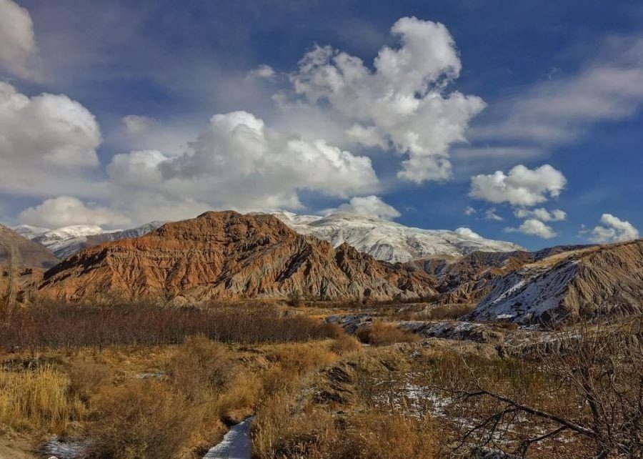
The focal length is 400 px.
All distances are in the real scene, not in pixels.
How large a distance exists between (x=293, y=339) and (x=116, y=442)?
144 feet

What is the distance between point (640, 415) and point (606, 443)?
45 centimetres

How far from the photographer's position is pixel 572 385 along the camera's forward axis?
4457 millimetres

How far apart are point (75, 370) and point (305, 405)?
8578 mm

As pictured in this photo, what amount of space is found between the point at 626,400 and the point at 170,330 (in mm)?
52338

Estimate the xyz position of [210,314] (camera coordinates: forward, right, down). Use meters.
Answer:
(67.25, -18.72, 14.39)

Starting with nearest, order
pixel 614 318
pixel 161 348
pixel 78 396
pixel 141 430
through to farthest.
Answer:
pixel 614 318
pixel 141 430
pixel 78 396
pixel 161 348

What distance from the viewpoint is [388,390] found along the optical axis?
13.6 metres

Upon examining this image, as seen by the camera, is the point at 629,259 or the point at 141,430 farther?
the point at 629,259

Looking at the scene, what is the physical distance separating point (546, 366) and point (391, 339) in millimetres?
33341

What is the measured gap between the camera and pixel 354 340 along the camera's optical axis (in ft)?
114

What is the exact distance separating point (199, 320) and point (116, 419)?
5442 cm

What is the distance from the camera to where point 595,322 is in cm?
529

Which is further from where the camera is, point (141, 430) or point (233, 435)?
point (233, 435)

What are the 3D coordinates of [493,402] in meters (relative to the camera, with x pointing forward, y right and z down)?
(10.12, 4.36, 4.40)

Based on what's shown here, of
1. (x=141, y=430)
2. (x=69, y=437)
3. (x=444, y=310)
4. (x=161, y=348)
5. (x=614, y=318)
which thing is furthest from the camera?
(x=444, y=310)

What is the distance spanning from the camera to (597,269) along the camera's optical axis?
4347 centimetres

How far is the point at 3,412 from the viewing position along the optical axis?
30.0 feet

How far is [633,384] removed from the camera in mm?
4574

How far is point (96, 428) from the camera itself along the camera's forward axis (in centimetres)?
790

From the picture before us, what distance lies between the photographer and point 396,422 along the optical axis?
7598mm

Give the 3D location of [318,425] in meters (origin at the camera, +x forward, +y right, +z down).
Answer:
(8.80, -0.07, 4.31)

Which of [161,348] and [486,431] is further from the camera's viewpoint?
[161,348]
